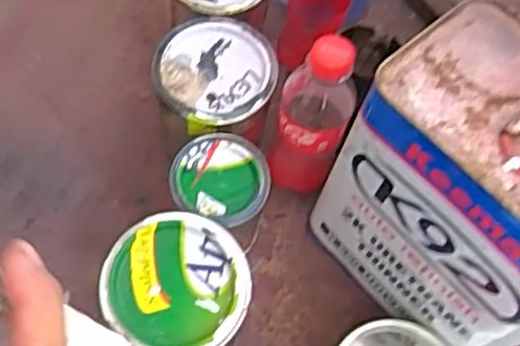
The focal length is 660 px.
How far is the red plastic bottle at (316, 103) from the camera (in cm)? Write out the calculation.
Edge pixels: (342, 35), (285, 189)
Physical size: about 13.2 cm
Size in pixels = sqrt((342 - 285)^2 + (189 - 35)^2) = 164 px
Depth = focal length * physical size / size in pixels = 660 * 13.2 / 164 = 53.1 cm
